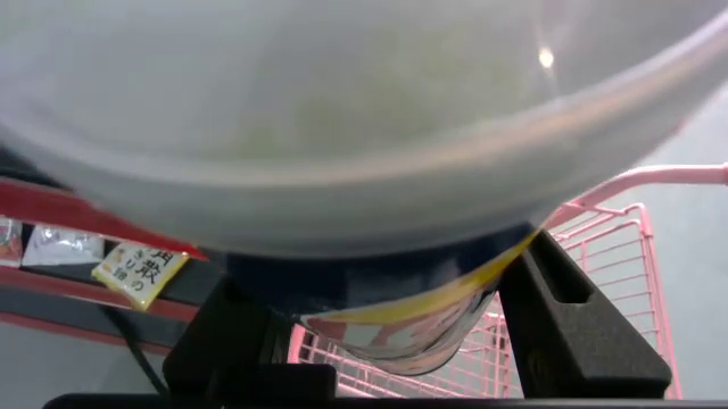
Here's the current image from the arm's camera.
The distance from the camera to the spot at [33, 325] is 1.045 m.
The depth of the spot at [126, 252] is 0.681 m.
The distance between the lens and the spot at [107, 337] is 1.062 m.
